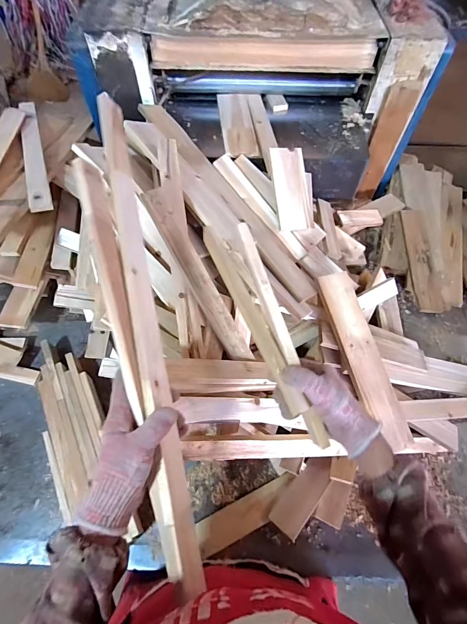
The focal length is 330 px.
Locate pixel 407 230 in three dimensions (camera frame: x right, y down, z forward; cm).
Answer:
(49.2, -23.2, 92.5)

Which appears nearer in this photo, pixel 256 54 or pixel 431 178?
pixel 256 54

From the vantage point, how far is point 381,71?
0.768 meters

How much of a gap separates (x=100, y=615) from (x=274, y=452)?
1.081 feet

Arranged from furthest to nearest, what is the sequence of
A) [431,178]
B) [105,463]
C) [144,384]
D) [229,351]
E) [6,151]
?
1. [431,178]
2. [6,151]
3. [229,351]
4. [144,384]
5. [105,463]

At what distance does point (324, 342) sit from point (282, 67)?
67.4 cm

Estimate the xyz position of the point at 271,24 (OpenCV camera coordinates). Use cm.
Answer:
(8.4, -63.4, 72.2)

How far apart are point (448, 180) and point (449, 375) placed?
693 millimetres

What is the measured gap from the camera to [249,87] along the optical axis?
2.845ft

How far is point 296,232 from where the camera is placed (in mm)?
744

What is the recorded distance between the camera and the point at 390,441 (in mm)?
627

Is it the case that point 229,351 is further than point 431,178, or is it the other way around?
point 431,178

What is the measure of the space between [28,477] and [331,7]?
1191 mm

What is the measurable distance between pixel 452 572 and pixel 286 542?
0.378m

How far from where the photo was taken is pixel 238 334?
60.3 cm

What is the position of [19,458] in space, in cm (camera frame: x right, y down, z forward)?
(-46.1, 31.6, 70.4)

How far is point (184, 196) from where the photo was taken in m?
0.647

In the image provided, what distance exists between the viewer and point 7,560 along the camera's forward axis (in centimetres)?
61.4

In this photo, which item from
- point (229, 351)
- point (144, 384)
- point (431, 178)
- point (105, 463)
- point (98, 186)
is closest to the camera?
point (105, 463)

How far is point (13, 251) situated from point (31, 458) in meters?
0.450

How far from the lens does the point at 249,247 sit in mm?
449

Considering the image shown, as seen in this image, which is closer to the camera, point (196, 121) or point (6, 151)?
point (6, 151)

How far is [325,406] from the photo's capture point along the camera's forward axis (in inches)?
16.12
